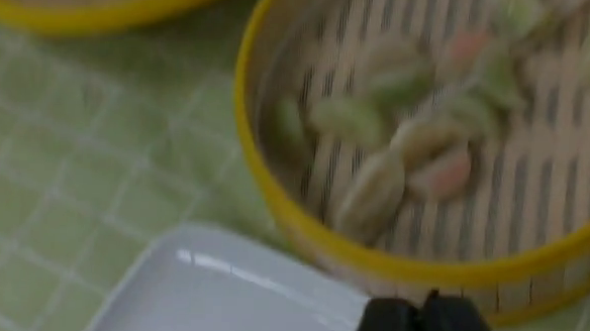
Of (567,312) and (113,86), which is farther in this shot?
(113,86)

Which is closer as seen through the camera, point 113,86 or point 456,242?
point 456,242

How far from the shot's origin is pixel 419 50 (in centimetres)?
56.4

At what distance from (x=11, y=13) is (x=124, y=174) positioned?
124 mm

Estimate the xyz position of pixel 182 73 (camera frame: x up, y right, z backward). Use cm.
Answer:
(6.5, -7.8, -64.9)

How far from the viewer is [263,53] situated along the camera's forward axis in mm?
569

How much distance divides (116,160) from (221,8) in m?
0.14

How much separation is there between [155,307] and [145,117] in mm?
143

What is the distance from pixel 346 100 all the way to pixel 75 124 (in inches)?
8.21

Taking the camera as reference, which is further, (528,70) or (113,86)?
(113,86)

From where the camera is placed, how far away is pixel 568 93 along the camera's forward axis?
0.53 metres

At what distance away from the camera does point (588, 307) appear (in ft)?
1.65

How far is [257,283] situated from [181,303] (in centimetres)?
4.7

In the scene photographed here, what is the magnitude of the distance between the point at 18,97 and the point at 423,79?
29.9 cm

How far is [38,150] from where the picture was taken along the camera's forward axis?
2.115ft

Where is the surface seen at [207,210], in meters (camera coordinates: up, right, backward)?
(-0.028, -0.055, -0.588)

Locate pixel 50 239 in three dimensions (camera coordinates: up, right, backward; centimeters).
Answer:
(-4.7, -15.5, -60.7)

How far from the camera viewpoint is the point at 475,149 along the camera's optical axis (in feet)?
1.74

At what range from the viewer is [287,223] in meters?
0.50

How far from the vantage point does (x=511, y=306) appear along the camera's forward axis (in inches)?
19.13

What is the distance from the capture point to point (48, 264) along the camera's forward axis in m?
0.60
